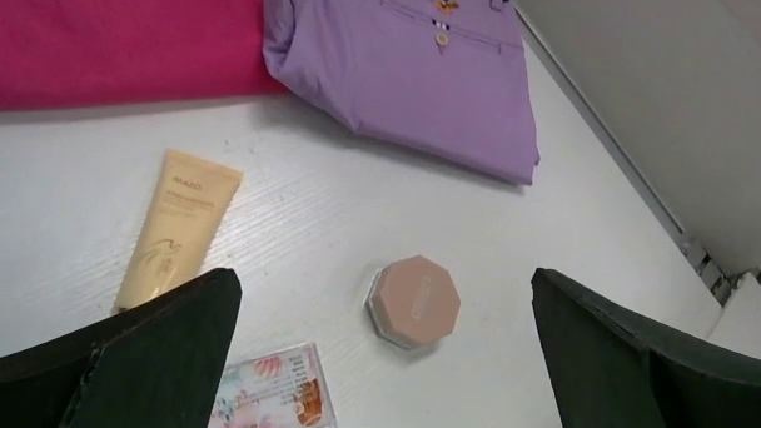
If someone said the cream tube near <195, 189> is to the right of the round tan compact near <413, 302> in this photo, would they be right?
no

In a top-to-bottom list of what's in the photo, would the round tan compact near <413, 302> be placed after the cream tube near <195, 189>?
yes

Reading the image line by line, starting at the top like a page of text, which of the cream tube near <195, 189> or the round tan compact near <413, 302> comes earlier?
the cream tube

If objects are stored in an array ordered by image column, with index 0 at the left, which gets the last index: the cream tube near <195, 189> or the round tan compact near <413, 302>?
the round tan compact

